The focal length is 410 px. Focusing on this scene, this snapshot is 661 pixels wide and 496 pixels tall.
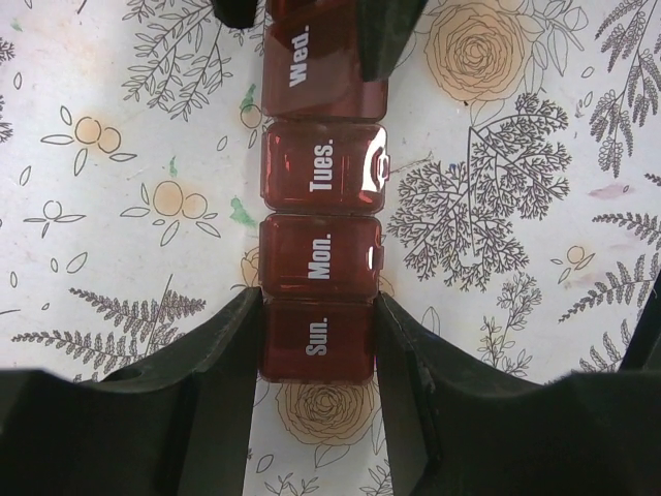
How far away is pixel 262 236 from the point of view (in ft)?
0.432

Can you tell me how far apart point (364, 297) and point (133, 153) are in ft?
0.318

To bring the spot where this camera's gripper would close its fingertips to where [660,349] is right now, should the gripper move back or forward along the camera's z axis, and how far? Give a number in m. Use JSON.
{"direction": "forward", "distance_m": 0.025}

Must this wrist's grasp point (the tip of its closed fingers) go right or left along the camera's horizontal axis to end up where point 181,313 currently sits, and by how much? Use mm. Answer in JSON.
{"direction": "left", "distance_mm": 52}

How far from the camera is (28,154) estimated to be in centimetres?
14.3

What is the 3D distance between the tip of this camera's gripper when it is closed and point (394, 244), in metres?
0.036

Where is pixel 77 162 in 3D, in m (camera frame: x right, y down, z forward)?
(-0.088, -0.032, 0.145)

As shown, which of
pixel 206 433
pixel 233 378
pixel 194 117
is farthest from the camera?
pixel 194 117

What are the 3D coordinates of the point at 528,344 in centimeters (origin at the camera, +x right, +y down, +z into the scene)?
(8.4, 3.8, 16.5)

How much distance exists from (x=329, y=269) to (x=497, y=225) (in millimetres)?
74

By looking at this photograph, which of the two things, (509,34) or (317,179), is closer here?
(317,179)

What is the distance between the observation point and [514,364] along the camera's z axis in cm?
16.5

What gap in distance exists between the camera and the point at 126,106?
144 millimetres

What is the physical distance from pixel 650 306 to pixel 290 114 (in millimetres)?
169

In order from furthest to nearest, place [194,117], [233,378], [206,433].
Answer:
[194,117] → [233,378] → [206,433]

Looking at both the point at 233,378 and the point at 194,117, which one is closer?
the point at 233,378

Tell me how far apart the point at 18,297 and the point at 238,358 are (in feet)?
0.322

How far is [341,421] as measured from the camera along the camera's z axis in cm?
16.1

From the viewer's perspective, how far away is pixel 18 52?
0.458 feet

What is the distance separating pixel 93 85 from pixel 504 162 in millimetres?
155

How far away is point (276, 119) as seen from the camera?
13.1 cm

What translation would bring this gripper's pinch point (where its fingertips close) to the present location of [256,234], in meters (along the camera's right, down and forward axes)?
(-0.023, -0.025, 0.003)

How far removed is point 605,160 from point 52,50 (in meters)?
0.212

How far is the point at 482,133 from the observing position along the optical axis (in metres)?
0.155

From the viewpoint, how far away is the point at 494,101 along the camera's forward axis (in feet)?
0.508

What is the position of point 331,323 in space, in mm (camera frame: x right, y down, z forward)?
(3, 23, 132)

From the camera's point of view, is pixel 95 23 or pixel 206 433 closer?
pixel 206 433
